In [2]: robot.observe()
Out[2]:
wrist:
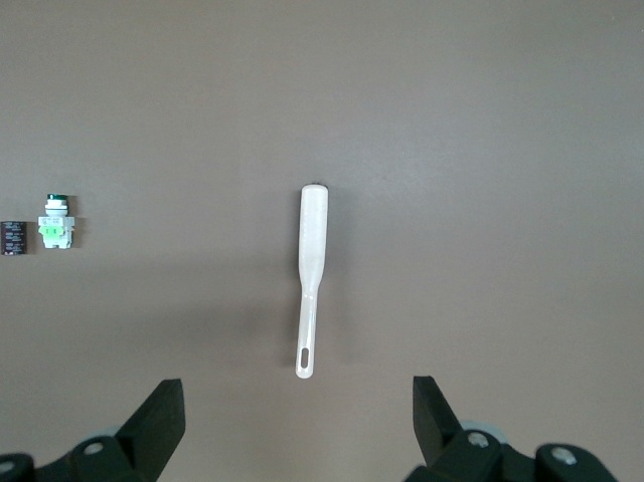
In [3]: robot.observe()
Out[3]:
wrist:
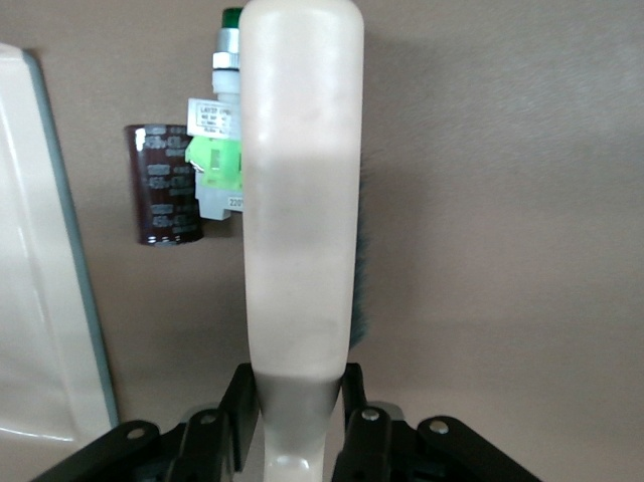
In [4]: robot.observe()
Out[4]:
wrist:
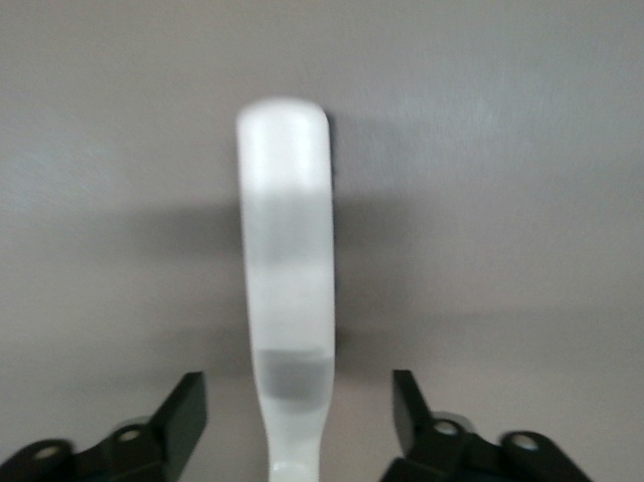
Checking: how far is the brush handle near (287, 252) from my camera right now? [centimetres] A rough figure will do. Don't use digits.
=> Seventeen centimetres.
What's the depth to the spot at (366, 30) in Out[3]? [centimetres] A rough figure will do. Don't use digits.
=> Sixteen centimetres.
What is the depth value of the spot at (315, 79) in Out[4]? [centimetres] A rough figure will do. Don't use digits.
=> Twenty centimetres.
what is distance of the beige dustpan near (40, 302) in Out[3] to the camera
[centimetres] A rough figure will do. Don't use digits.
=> Twenty-one centimetres.
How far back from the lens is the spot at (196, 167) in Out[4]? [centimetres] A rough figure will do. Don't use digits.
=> Twenty-one centimetres.
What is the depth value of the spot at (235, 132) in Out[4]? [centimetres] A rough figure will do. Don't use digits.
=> Twenty-one centimetres.
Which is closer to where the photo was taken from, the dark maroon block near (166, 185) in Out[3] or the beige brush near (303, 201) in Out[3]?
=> The beige brush.
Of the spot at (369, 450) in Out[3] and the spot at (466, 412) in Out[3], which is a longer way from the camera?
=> The spot at (466, 412) in Out[3].
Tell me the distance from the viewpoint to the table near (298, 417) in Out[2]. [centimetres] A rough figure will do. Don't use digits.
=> Sixty-six centimetres.
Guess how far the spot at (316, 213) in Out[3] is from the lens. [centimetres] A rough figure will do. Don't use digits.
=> Twelve centimetres.
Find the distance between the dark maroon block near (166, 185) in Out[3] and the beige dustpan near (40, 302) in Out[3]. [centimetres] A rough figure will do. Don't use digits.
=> Twelve centimetres.
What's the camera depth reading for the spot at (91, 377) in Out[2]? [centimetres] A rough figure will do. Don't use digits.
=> Sixty-five centimetres.
